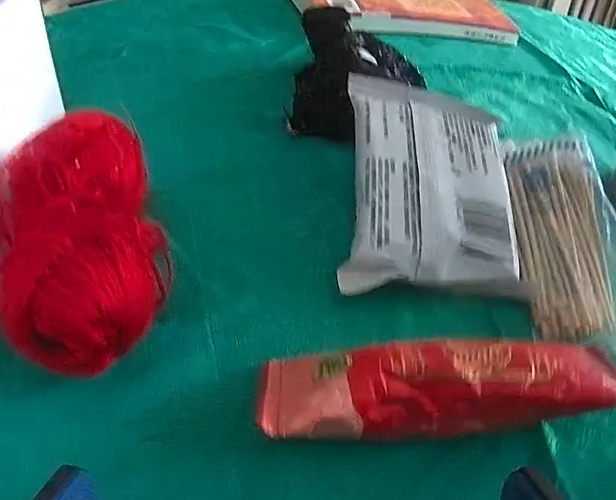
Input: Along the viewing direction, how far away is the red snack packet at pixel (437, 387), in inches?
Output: 5.4 inches
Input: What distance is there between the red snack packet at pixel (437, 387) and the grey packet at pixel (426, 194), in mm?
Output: 93 millimetres
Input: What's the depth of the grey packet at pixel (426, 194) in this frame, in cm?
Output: 20.2 centimetres
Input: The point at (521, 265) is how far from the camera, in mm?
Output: 200 millimetres
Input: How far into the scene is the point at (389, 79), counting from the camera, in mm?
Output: 270 millimetres
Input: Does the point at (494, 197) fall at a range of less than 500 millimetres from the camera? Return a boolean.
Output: true
